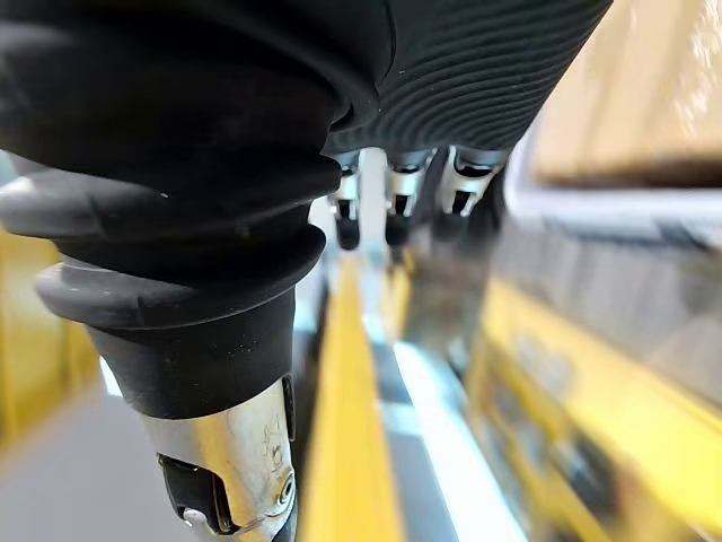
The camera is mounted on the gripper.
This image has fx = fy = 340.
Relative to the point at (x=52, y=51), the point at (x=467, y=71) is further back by 32 mm.
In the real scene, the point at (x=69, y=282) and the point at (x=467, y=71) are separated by 88 mm, point to point.
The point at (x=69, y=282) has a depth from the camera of 58 mm.
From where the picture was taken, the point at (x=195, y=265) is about 61 mm away.
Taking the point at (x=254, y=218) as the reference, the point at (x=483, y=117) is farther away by 29 mm.
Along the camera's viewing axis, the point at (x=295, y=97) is 62 mm out.
